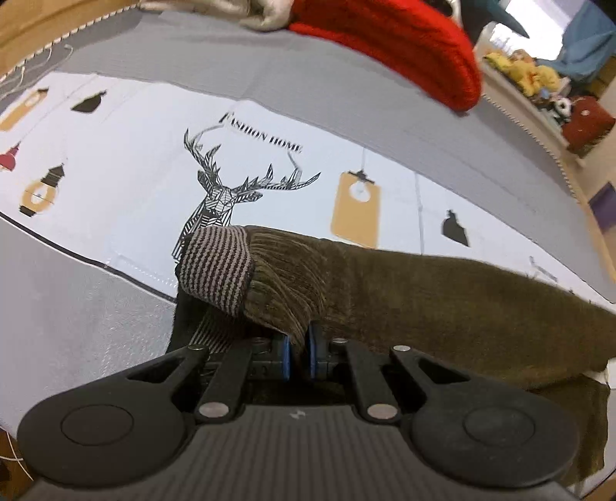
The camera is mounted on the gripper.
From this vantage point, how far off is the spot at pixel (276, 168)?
Approx. 13.6 inches.
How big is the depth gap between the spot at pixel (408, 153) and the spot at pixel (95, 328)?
Approx. 10.4 inches.
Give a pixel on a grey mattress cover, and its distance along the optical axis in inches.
(269, 68), 19.0 inches
